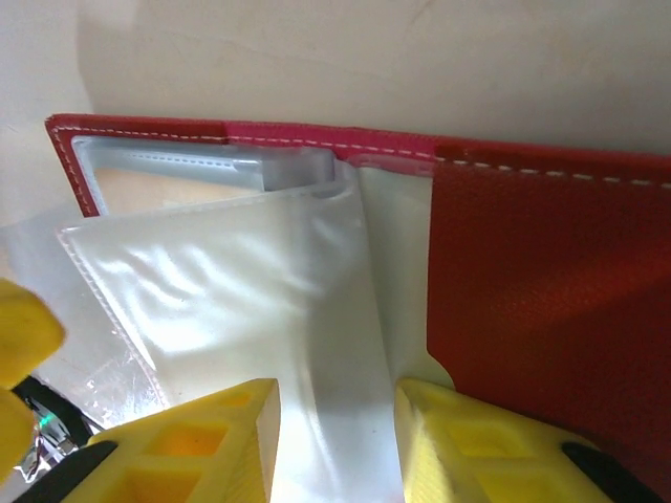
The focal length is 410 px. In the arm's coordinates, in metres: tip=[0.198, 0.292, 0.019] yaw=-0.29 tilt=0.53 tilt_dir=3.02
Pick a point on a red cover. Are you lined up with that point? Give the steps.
Red cover: at (548, 316)
Where the gripper would land: (348, 385)
Offset right in the image ≈ 0.034 m
Offset up in the image ≈ 0.035 m
Image right, in the arm's axes = (cos(yaw), sin(yaw)) = (cos(-0.29), sin(-0.29)) = (0.958, -0.286)
Image up, in the arm's axes = (-sin(yaw), cos(yaw)) = (0.286, 0.958)
Move = offset right × image right + offset up × image up = 0.034 × (0.958, -0.286) + 0.035 × (0.286, 0.958) = (0.043, 0.024) m
Goal = tip + move = (0.198, 0.292) + (0.043, 0.024) = (0.241, 0.316) m
Length of the move = √(0.043² + 0.024²) = 0.049 m
Lined up (within 0.02 m)? 0.049 ≥ 0.02, so no
